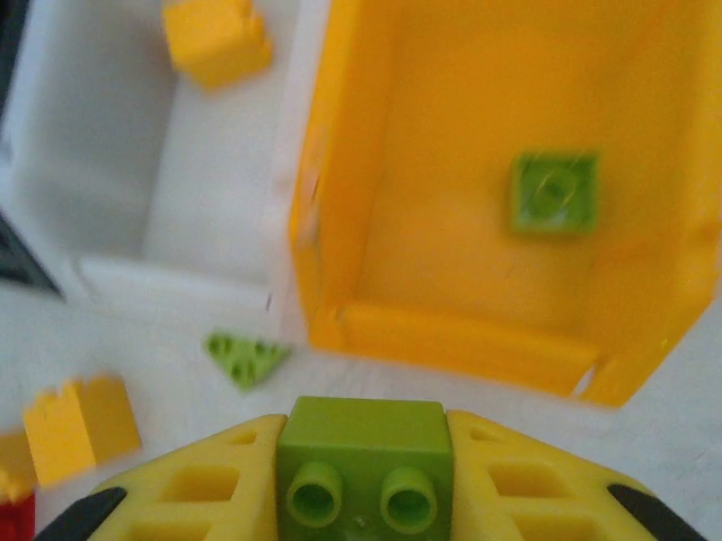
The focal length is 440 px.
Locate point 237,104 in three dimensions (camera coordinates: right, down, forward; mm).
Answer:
(-63, -89, 235)

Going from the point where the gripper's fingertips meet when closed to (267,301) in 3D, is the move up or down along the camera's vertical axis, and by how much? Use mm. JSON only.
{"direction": "up", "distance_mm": 23}

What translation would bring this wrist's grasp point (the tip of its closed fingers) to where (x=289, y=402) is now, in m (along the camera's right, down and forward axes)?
(-0.034, 0.029, 0.124)

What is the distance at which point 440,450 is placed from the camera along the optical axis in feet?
0.240

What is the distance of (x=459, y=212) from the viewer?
0.673 feet

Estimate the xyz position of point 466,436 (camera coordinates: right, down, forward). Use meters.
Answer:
(0.020, 0.029, 0.078)

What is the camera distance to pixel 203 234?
23.2cm

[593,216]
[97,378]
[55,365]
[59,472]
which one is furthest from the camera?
[55,365]

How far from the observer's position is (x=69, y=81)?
0.180 m

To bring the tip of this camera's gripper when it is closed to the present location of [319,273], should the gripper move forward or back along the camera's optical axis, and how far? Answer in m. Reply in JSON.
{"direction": "forward", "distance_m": 0.057}

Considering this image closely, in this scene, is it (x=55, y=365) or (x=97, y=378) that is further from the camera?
(x=55, y=365)

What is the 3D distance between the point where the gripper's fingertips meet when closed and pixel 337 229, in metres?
0.085

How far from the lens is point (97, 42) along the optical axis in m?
0.190

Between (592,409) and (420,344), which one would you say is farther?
(592,409)

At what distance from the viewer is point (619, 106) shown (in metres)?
0.183

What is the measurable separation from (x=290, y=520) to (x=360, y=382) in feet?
0.455

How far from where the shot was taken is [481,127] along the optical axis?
0.679 ft

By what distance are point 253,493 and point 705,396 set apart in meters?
0.201

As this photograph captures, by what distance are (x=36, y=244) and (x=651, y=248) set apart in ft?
0.754

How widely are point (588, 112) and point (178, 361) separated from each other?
233 mm

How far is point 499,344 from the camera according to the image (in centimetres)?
15.8

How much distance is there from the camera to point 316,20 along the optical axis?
0.480ft

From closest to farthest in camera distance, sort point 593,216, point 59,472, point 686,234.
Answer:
point 686,234, point 593,216, point 59,472

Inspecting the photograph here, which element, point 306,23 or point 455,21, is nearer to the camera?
point 306,23

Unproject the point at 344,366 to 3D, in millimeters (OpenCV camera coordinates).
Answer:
(-5, 45, 213)

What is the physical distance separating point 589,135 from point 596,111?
0.039 ft

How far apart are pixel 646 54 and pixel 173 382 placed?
25.5cm
